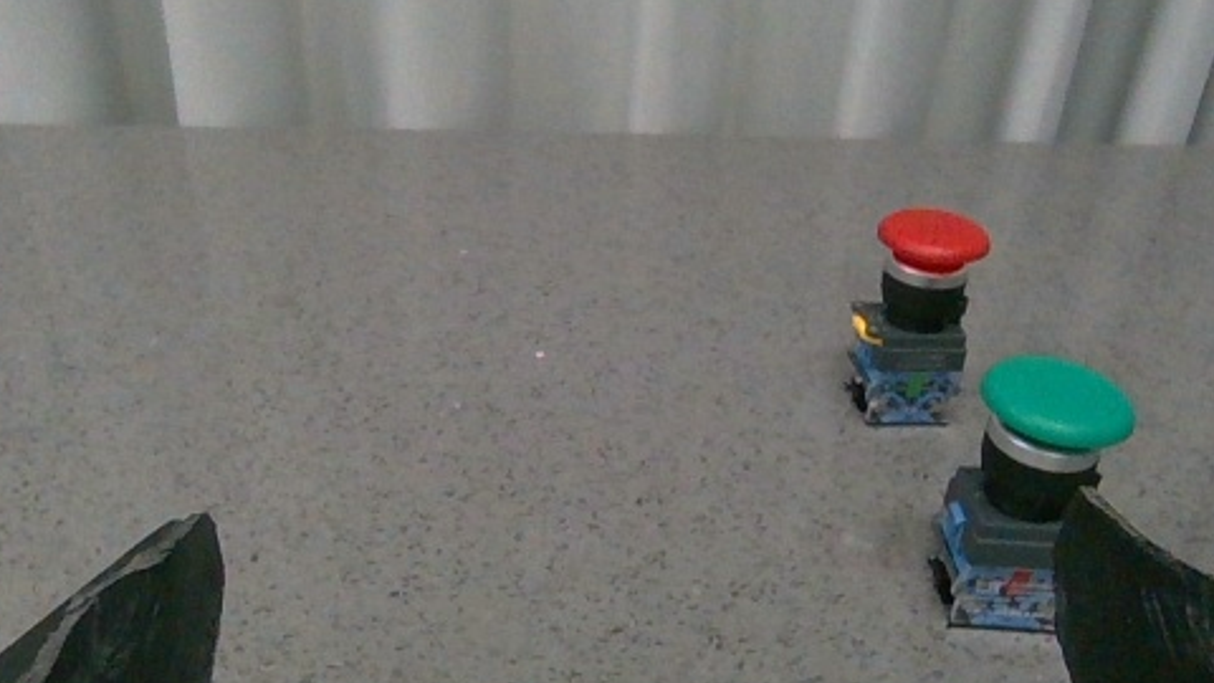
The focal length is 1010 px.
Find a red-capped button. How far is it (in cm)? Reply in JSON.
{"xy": [937, 241], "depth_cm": 34.8}
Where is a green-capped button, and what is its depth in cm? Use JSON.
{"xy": [1053, 400], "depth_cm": 26.4}
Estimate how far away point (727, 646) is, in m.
0.285
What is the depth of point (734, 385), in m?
0.402
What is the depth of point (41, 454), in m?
0.359
